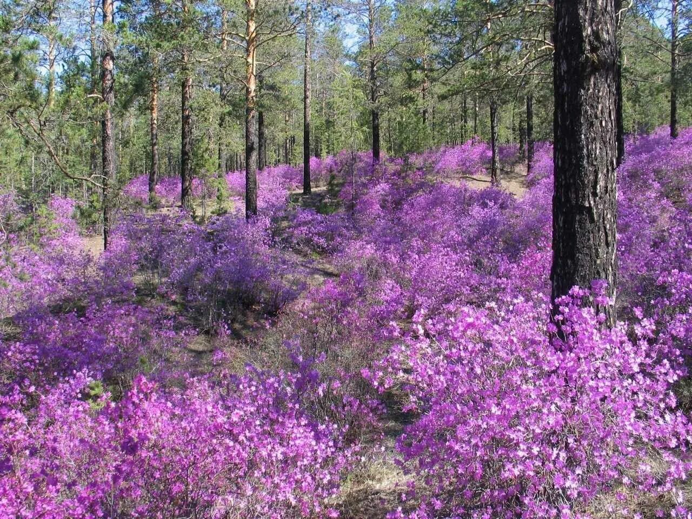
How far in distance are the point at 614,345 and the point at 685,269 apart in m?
3.78

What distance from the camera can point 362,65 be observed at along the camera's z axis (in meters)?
19.1

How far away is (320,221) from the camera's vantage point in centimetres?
1398

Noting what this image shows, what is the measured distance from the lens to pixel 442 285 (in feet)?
23.7

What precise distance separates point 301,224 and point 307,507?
1138 centimetres

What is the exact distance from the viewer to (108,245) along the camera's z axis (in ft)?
36.8

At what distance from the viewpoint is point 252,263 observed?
372 inches

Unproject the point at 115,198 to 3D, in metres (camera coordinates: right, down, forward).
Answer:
(-3.23, -0.86, 6.16)

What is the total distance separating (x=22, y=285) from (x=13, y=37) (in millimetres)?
4865

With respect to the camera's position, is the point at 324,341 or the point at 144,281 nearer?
the point at 324,341

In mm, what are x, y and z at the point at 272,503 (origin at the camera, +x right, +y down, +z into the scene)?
(-497, 1657, 2982)

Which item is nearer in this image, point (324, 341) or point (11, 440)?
point (11, 440)

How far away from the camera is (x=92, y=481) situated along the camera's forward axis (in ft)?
8.74

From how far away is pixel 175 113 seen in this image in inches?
934

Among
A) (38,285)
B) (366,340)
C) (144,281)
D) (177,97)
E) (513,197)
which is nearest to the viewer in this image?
(366,340)

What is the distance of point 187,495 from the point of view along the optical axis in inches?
108

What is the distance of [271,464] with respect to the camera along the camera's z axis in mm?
3041

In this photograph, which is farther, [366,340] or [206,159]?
[206,159]

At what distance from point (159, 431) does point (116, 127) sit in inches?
912

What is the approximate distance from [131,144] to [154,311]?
23.0 m

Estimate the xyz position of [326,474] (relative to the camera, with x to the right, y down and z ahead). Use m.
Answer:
(-0.14, 1.53, 3.11)

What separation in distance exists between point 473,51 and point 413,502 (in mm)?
7700

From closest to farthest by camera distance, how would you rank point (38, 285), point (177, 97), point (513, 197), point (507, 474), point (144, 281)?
point (507, 474)
point (38, 285)
point (144, 281)
point (513, 197)
point (177, 97)
